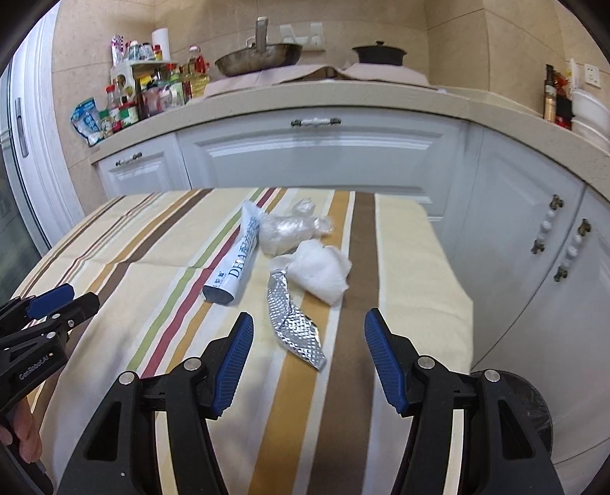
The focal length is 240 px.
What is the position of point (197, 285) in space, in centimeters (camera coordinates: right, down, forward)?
(-10.5, 3.6, 21.5)

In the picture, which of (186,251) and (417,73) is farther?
(417,73)

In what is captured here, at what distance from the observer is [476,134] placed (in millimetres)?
452

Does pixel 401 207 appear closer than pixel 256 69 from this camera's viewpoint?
Yes

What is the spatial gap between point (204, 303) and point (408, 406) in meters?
0.183

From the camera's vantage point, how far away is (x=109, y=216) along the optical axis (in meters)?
0.404

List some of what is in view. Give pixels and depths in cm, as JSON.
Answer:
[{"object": "foil wrapper", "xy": [291, 327], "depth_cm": 15.9}]

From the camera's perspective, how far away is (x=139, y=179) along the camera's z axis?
2.035 ft

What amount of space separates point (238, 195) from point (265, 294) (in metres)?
0.234

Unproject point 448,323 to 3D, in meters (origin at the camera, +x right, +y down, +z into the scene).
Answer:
(0.113, 0.059, 0.158)

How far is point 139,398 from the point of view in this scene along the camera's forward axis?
5.4 centimetres

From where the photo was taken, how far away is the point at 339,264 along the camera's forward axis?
0.184 meters

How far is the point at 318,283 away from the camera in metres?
0.176

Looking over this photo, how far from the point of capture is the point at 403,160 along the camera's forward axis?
0.567 meters

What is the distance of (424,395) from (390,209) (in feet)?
0.924

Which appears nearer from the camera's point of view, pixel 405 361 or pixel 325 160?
pixel 405 361

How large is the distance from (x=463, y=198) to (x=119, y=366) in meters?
0.791

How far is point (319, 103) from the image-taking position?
0.485m
